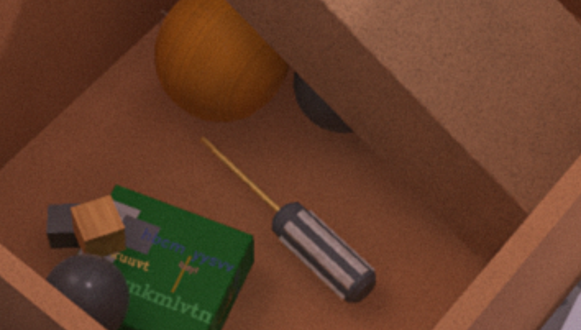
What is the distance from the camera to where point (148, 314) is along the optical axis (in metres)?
0.710

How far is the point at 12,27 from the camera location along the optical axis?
0.717 meters

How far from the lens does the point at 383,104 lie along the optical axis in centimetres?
71.2

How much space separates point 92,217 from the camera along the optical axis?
0.713 metres

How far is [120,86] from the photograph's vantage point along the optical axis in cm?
82.2

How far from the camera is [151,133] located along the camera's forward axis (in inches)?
31.69

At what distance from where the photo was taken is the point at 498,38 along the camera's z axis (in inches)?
28.50
